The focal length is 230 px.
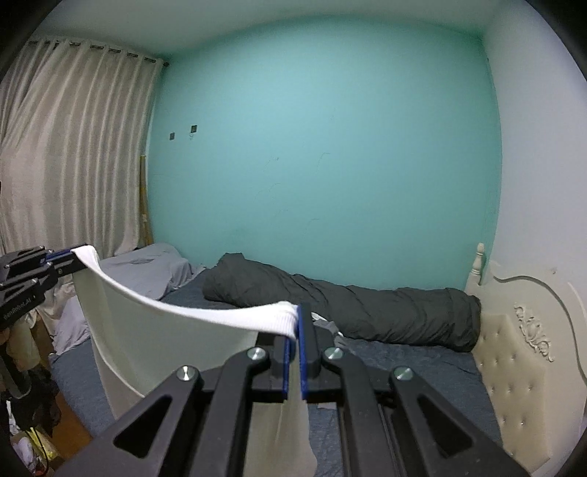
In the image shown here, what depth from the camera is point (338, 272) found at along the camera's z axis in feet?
4.661

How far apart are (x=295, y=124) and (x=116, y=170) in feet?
4.983

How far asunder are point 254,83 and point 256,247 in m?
1.216

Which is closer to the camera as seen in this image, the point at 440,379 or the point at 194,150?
the point at 440,379

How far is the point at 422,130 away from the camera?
102.0 cm

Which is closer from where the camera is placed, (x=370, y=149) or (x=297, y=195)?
(x=370, y=149)

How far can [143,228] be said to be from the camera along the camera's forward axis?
1821mm

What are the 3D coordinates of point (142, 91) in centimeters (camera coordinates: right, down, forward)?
(-137.4, -146.6, 130.7)

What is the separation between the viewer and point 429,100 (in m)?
0.940

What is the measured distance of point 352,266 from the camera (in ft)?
4.543

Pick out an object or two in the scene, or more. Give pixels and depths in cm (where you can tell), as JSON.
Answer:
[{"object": "dark rolled duvet", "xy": [349, 297], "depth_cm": 125.9}, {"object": "cream headboard", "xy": [513, 330]}]

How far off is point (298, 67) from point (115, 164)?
1.632 metres

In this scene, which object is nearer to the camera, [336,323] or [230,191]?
[336,323]

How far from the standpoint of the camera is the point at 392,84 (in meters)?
0.998

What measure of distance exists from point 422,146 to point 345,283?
0.985 meters

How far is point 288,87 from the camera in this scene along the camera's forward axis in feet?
4.012

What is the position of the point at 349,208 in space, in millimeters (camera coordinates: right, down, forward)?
(336, -259, 1308)

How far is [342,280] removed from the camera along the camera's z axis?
56.09 inches
